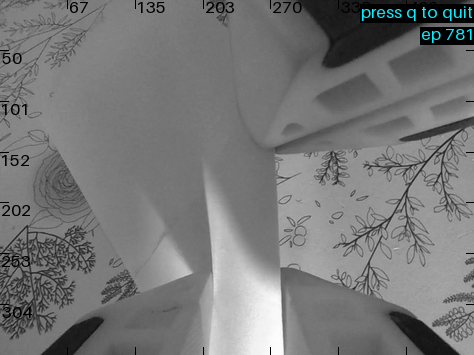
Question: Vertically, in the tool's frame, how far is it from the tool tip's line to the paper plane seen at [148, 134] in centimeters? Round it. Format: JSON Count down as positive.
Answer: {"down_cm": -3}

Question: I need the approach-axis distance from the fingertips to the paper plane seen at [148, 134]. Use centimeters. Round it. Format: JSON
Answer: {"value_cm": 6}

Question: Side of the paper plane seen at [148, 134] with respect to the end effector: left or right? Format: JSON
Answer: {"value": "left"}

